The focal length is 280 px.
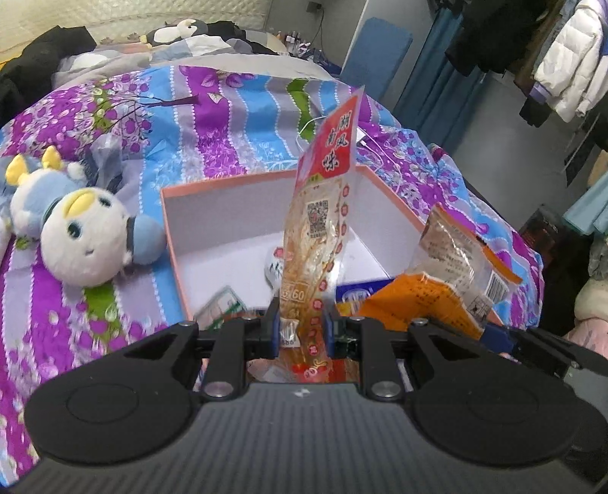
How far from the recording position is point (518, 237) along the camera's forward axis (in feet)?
2.124

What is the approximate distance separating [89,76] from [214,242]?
560mm

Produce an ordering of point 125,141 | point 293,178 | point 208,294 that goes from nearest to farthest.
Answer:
point 208,294
point 293,178
point 125,141

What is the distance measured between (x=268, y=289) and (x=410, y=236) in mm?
214

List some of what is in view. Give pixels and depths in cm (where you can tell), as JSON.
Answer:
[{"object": "green packet", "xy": [220, 304], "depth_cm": 31.1}, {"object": "blue packet", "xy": [360, 292]}, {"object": "orange bag", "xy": [448, 273], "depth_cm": 17.4}, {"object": "pink-rimmed white box", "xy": [212, 224], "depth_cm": 37.2}, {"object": "small white round snack", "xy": [274, 268]}]

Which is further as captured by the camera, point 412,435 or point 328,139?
point 328,139

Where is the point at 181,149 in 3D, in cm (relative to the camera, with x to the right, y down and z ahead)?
(-24.8, -18.1, 52.1)

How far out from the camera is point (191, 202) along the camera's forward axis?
12.76 inches

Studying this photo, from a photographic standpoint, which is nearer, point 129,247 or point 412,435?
point 412,435

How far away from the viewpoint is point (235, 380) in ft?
0.208

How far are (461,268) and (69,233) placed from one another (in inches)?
15.11

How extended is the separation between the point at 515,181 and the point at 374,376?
2.318 m

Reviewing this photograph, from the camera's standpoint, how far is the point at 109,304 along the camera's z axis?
295 millimetres

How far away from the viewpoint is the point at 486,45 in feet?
2.797

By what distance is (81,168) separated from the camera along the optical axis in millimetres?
314

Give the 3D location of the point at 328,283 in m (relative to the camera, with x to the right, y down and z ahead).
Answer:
(0.012, 0.021, 0.132)

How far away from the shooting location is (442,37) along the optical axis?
1632mm

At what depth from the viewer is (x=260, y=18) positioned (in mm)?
1448
